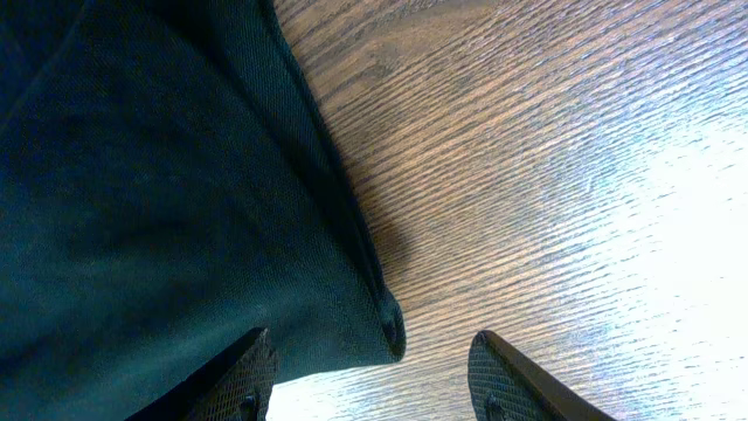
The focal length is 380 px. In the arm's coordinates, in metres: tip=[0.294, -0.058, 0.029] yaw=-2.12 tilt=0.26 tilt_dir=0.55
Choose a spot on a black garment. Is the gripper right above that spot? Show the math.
Black garment: pixel (185, 240)
Going straight down, the gripper lands at: (397, 275)
Gap right in the picture ≈ -0.085 m
Gap up in the picture ≈ 0.004 m
Picture right, in the arm's axes = (cos(yaw), sin(yaw)) = (cos(-2.12), sin(-2.12)) = (-0.522, -0.853)
Picture up, in the arm's axes = (-sin(yaw), cos(yaw)) = (0.853, -0.522)
Move = gap right × picture right + gap up × picture up = -0.085 × (-0.522, -0.853) + 0.004 × (0.853, -0.522) = (0.048, 0.070) m
New position = tip + move = (0.294, -0.058) + (0.048, 0.070) = (0.342, 0.012) m
Distance to move = √(0.048² + 0.070²) = 0.085 m
Lined up (within 0.02 m)? 0.085 ≥ 0.02, so no
